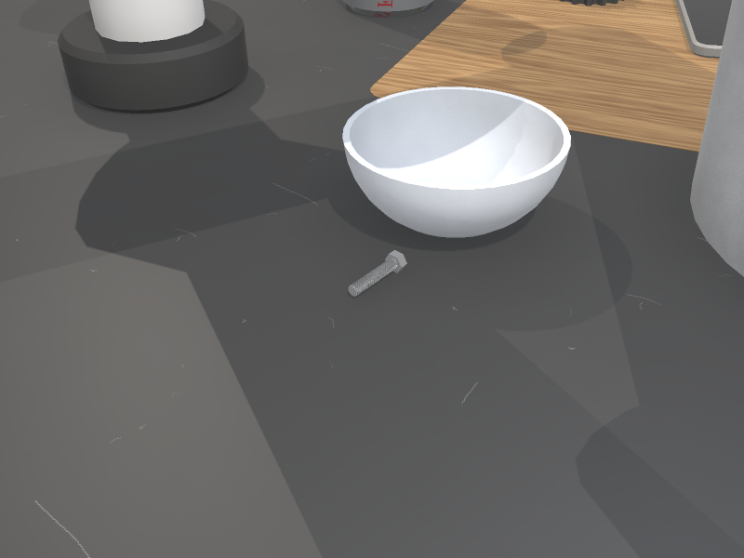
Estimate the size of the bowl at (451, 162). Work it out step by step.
True size ≈ 8.8 cm
Edges: (348, 162), (564, 162)
Size in the image = 564 − 348 = 216 px
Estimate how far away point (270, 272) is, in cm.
33.3
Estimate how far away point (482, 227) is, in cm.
32.7
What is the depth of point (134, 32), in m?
0.45
